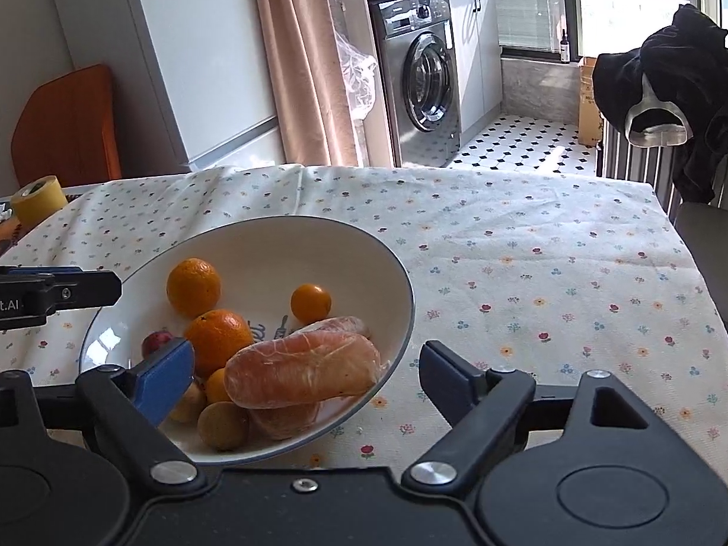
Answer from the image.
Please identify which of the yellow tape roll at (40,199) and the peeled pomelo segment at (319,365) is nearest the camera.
The peeled pomelo segment
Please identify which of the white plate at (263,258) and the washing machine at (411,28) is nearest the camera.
The white plate
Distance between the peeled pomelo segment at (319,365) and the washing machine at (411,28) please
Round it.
Around 171 centimeters
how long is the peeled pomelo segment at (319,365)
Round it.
Around 7 centimeters
